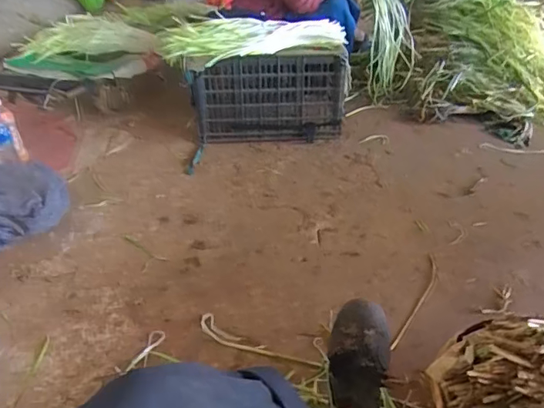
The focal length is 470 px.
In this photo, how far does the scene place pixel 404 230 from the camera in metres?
1.21

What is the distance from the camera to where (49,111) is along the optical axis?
184.9cm

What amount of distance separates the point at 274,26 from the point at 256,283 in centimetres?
89.6

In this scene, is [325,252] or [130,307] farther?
[325,252]

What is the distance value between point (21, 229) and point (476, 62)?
172.2 centimetres

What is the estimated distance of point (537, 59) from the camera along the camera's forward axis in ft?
6.48

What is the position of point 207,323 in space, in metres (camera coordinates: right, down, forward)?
(-0.130, 0.242, 0.959)

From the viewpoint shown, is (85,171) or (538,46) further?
(538,46)

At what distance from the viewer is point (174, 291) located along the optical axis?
1060mm

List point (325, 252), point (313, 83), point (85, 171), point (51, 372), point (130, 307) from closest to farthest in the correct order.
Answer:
point (51, 372) → point (130, 307) → point (325, 252) → point (85, 171) → point (313, 83)

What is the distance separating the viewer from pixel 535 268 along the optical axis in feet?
3.60

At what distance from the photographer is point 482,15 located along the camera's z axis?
207.0cm

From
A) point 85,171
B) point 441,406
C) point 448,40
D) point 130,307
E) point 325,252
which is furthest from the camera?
point 448,40

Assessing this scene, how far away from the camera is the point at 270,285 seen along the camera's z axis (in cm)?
107.3

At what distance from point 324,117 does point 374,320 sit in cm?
107.1

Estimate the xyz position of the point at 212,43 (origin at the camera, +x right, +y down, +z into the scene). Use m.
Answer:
(-0.182, -0.491, 1.448)

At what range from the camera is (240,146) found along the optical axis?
164.0cm

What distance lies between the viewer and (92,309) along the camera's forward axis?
1.02 metres

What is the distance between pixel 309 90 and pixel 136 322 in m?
0.98

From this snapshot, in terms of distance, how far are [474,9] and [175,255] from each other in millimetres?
1716

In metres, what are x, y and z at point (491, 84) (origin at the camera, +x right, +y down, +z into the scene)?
(0.862, -0.471, 1.864)

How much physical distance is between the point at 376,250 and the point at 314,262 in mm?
157

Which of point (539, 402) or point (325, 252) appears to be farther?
point (325, 252)
